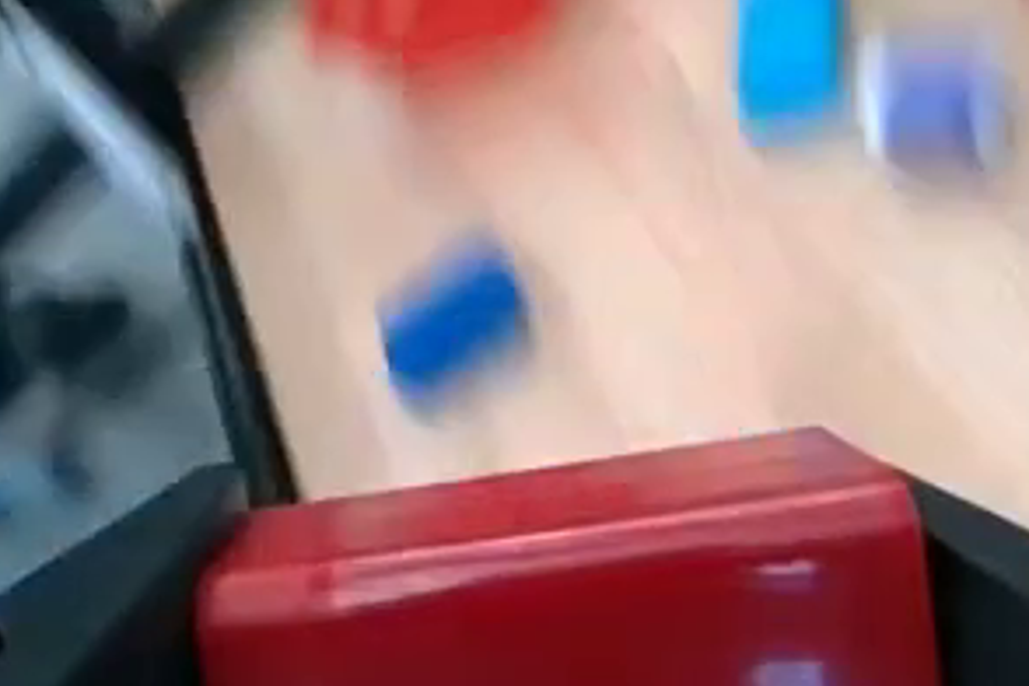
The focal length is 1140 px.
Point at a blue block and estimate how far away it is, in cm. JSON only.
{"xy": [453, 323], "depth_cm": 45.4}
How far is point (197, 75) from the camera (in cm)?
68.0
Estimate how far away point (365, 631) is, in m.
0.081
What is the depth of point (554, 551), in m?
0.081
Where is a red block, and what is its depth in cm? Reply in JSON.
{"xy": [579, 677], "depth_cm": 8.1}
